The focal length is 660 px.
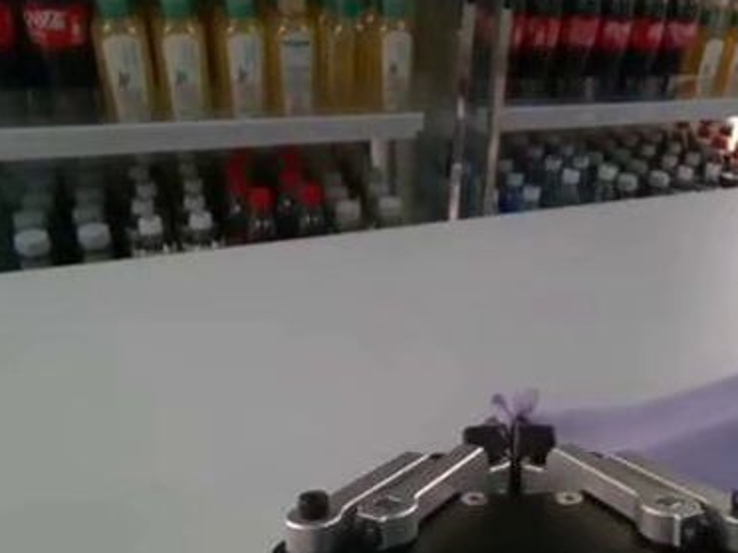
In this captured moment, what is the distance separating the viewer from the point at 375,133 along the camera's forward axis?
0.986 metres

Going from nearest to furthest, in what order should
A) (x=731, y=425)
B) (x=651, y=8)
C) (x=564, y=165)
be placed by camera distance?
(x=731, y=425) < (x=651, y=8) < (x=564, y=165)

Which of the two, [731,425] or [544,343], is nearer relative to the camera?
[731,425]

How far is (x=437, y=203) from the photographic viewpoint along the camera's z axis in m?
1.041

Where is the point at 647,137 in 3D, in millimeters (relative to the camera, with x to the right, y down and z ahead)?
(616, -308, 1373)

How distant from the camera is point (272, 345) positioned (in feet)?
1.208

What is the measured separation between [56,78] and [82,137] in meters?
0.077

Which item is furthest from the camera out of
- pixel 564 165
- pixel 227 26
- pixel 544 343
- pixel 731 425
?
pixel 564 165

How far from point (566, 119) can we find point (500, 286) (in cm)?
74.1

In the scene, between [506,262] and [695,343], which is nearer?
[695,343]

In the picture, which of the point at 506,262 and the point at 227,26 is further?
the point at 227,26

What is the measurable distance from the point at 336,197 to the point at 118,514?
835 mm

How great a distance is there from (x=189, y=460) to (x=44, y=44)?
71.0cm

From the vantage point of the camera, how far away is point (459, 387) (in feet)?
1.115

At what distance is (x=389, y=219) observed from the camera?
1.056m

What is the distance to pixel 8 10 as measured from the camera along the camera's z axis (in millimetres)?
811

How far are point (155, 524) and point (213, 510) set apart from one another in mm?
21

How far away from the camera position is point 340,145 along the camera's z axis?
4.029 feet

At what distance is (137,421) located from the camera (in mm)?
319

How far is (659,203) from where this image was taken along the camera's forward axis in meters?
0.556

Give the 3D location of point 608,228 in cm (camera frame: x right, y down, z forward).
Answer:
(19.3, -3.8, 50.5)

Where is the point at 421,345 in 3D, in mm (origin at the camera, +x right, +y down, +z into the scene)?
(31, 39, 370)

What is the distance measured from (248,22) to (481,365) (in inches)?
27.12
